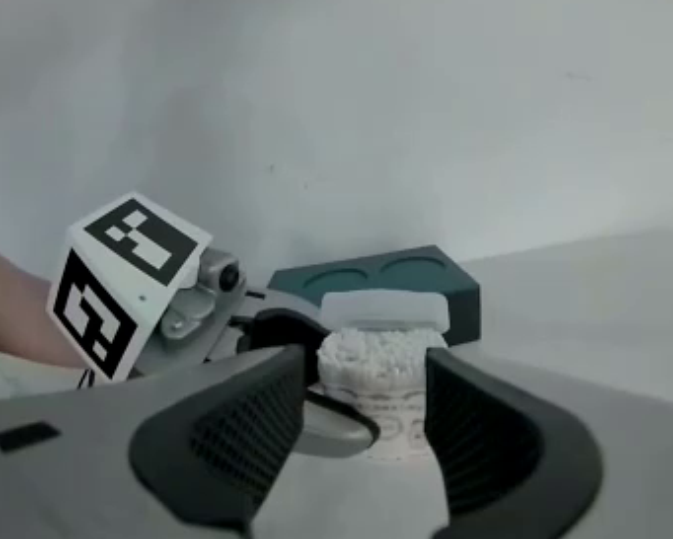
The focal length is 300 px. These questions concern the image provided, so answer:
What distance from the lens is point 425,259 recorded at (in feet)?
1.272

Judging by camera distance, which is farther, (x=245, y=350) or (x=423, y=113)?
(x=423, y=113)

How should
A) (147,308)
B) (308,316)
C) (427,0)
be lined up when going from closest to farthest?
(147,308) → (308,316) → (427,0)

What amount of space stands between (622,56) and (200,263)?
2.531 ft

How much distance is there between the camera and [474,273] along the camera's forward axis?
1.525ft

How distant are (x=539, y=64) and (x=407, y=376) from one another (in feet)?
1.834

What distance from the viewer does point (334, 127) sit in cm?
45.1

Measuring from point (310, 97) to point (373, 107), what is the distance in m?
0.108

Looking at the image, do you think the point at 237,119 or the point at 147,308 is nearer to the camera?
the point at 147,308

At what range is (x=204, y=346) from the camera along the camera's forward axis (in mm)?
161

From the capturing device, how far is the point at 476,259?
515 millimetres

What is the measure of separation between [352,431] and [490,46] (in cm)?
56.1

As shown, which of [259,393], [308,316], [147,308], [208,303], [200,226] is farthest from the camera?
[200,226]

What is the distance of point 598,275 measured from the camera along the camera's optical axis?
36.2 centimetres

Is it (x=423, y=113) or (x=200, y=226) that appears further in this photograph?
(x=200, y=226)

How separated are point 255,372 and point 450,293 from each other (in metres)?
0.246

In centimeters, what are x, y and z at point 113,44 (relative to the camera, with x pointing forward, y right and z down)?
(41.6, -46.8, -41.8)

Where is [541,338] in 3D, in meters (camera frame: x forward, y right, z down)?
(0.290, 0.220, 0.085)

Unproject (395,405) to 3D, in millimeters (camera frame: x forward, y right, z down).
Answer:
(155, 30, 73)

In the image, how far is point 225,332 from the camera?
178 mm

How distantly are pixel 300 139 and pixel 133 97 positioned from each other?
0.353 m

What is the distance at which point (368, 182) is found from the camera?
0.481 metres

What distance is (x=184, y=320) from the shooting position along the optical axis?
0.157m
